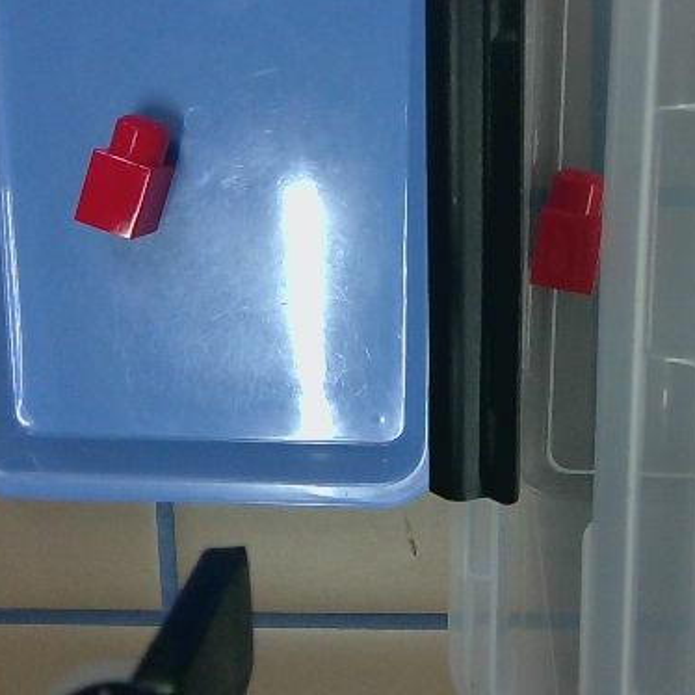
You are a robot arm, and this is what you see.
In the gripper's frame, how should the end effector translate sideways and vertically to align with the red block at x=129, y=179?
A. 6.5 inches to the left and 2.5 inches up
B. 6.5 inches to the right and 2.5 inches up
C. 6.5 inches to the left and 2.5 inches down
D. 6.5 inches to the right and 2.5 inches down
A

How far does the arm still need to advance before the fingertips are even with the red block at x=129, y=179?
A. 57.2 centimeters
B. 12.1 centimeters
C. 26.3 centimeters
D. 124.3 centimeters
C

